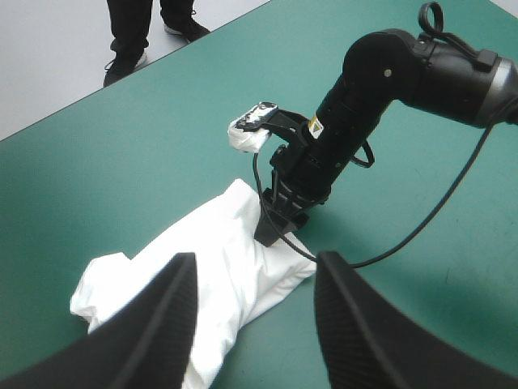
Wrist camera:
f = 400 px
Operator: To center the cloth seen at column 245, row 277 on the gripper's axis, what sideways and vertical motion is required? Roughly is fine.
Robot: It's 1 centimeter left and 21 centimeters down.
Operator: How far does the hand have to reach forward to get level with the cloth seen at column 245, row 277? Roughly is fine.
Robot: I'd say 30 centimeters.
